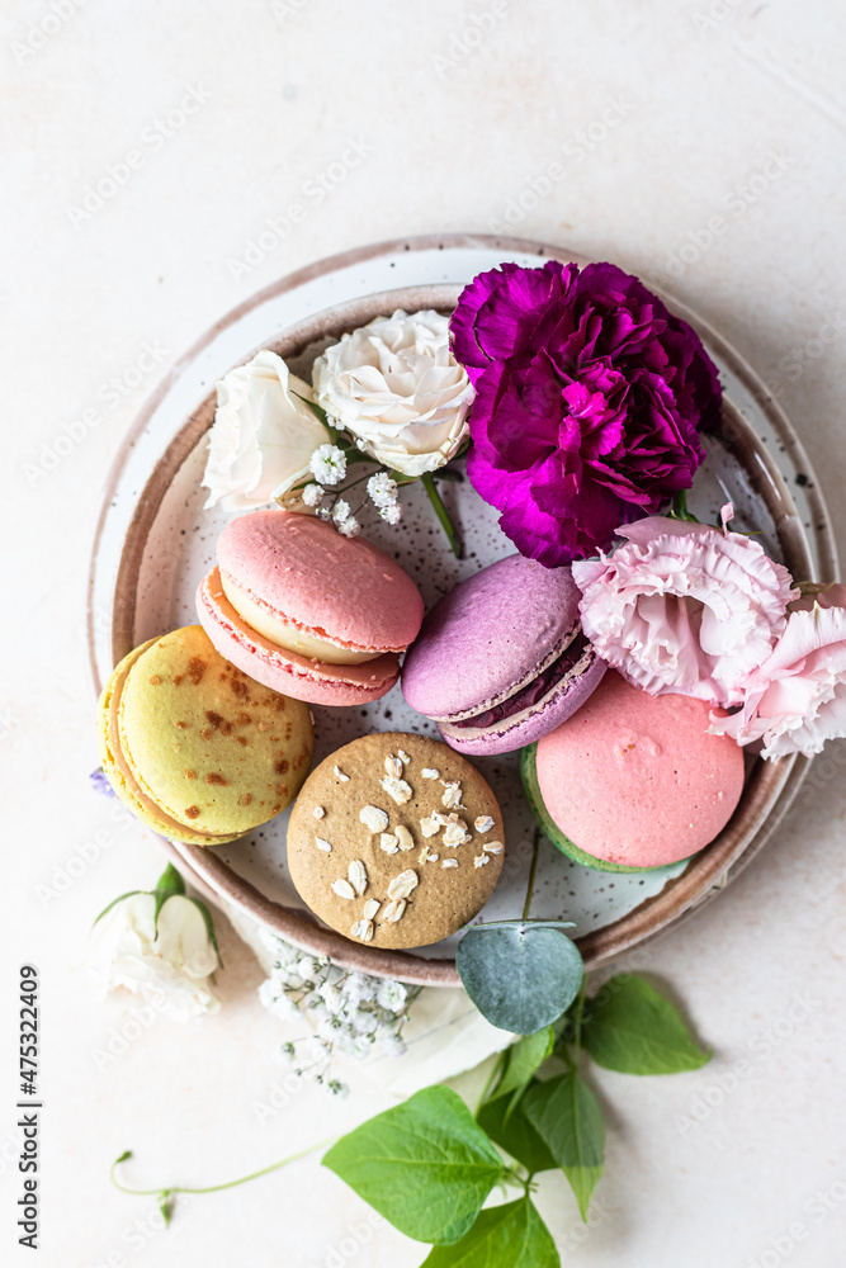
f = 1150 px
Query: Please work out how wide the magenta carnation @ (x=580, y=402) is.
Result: 2.2 inches
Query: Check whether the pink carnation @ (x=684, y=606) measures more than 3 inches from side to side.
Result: No
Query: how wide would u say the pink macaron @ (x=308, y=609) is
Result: 1.6 inches
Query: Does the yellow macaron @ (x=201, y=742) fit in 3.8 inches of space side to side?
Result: Yes
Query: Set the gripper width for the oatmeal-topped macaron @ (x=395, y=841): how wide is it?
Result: 1.8 inches
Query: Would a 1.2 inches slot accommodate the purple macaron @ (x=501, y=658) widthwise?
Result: No
